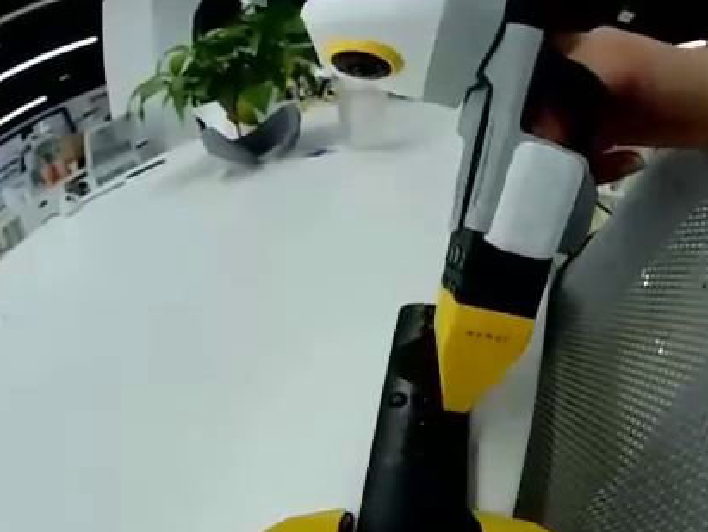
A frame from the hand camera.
The potted plant at x=245, y=69 is how far from the camera? Use a full sentence.
The photo places the potted plant at x=245, y=69 at a depth of 54.5 centimeters.
Check whether the distance from the camera to the long black remote at x=405, y=465 is below 20 centimeters. True or false?
true
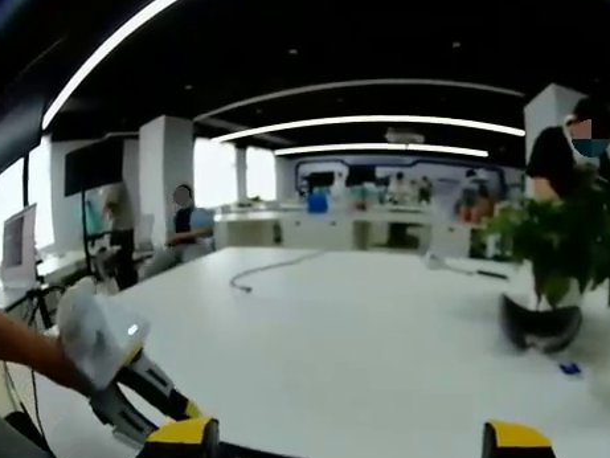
The potted plant at x=564, y=245 is how far from the camera? Use a full sentence.
The photo places the potted plant at x=564, y=245 at a depth of 31.7 centimeters.
Check whether the distance from the camera to the table at x=385, y=371 is below 60 centimeters. True or false?
true
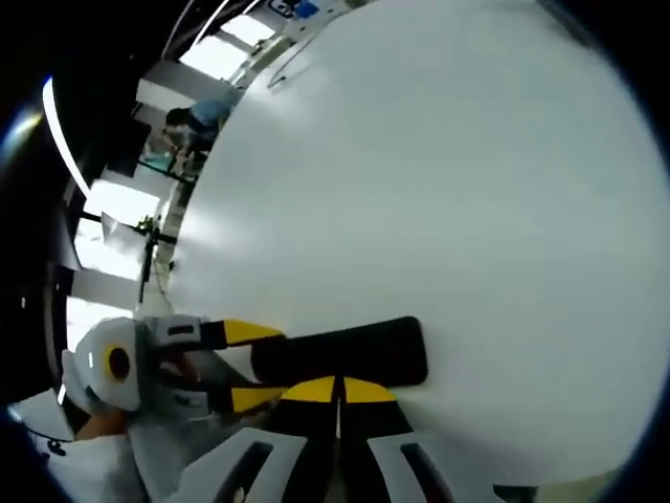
The table at x=440, y=157 is how far from the camera? Use a full sentence.
The photo places the table at x=440, y=157 at a depth of 12.7 centimeters.
Check whether the distance from the camera to the remote at x=345, y=351 is below 30 centimeters. True or false?
true
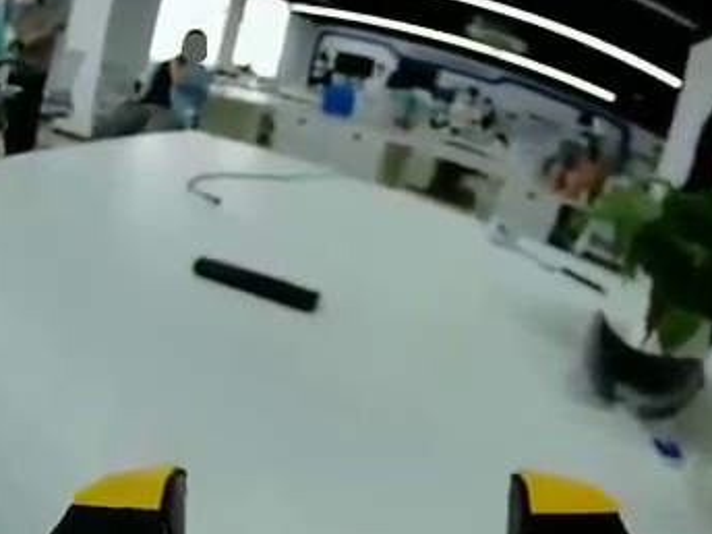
The plant at x=698, y=288 is how far from the camera? Use a full sentence.
The photo places the plant at x=698, y=288 at a depth of 41.0 centimeters.
Check whether the distance from the camera to the table at x=361, y=412 is below 80 centimeters. True or false?
true
